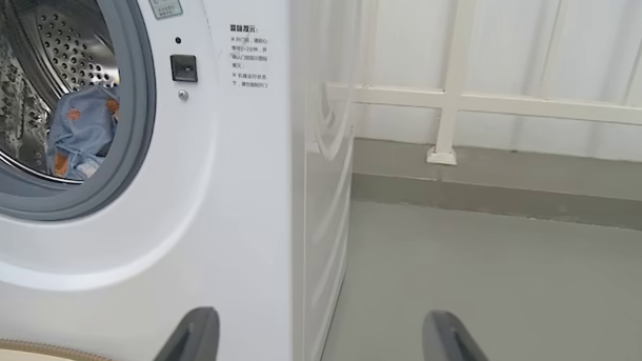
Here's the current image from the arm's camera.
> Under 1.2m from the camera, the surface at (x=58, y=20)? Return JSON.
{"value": true}
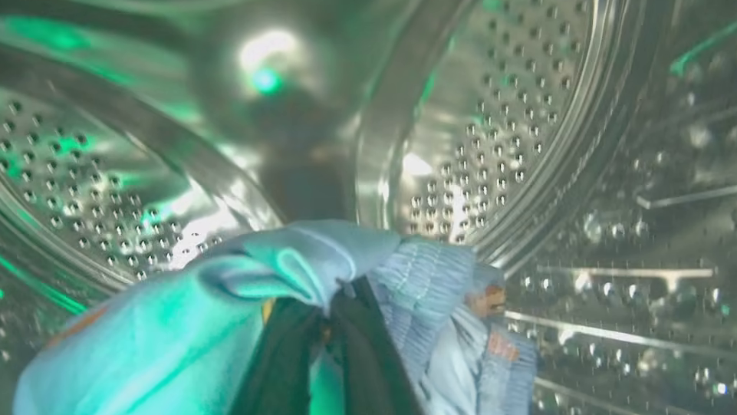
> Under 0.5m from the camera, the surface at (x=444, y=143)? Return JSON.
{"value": true}
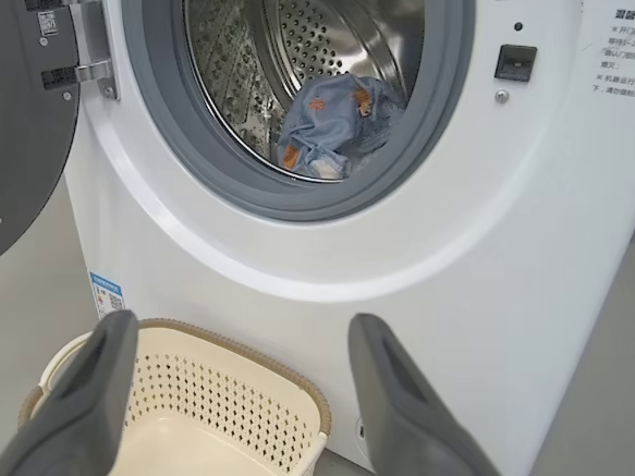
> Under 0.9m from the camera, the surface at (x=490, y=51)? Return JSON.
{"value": true}
